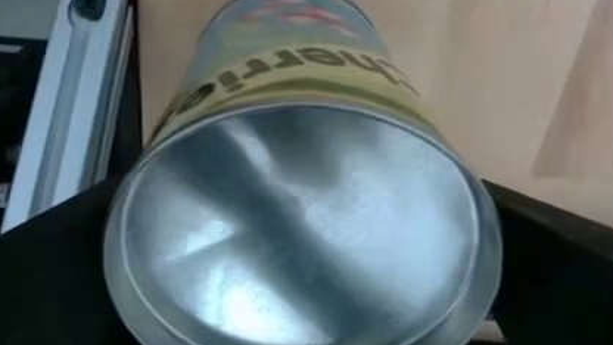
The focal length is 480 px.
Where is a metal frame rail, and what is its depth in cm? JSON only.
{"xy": [74, 95], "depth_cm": 13.9}
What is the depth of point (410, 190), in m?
0.09
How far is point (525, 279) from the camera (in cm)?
8.5
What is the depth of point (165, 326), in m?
0.09
